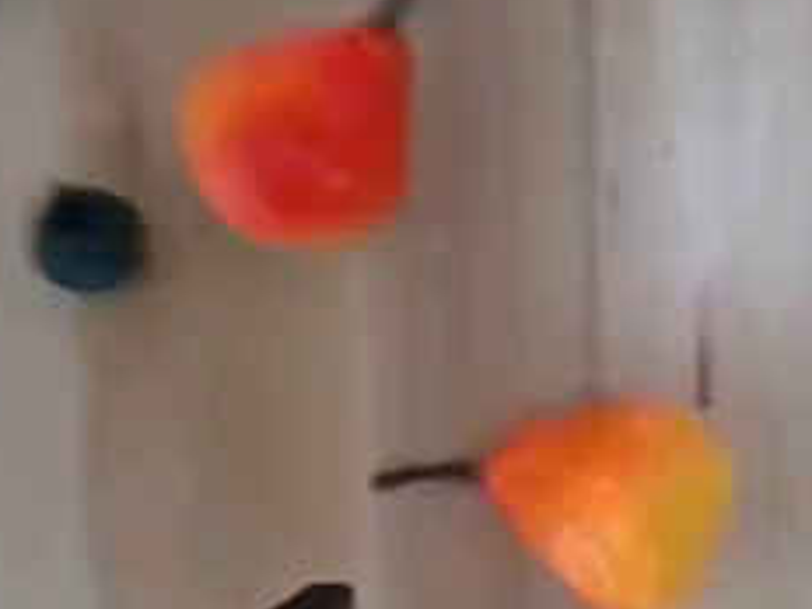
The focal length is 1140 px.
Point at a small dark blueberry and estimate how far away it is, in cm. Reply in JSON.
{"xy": [92, 257], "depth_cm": 15.7}
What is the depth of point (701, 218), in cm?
17.0
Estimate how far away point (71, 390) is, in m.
0.169
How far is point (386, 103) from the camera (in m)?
0.146
